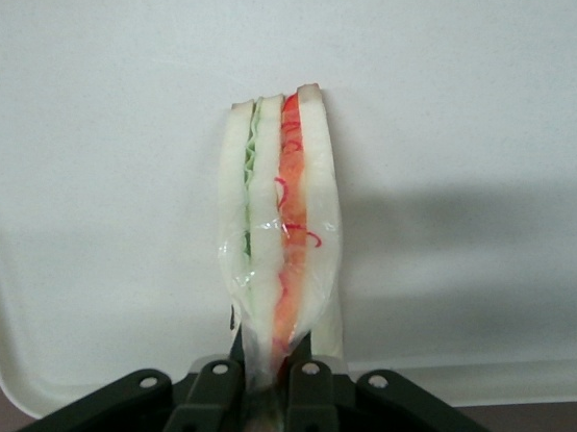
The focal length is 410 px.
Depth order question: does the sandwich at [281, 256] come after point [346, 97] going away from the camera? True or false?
false
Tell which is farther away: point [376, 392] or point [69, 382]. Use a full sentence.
Of the two, point [376, 392] and point [69, 382], the farther is point [69, 382].
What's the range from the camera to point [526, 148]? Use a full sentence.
By my estimate, point [526, 148] is 8in from the camera.
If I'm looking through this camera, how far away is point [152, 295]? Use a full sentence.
The distance from the camera to point [152, 295] is 10in.
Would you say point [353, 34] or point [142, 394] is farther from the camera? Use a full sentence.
Between point [142, 394] and point [353, 34], the one that lies farther from the camera is point [353, 34].
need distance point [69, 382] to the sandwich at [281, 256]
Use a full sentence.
The straight-line distance between point [69, 382] and the sandwich at [281, 256] is 8in.
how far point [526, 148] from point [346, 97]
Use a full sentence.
The distance of point [526, 148] from point [346, 97] is about 4in.
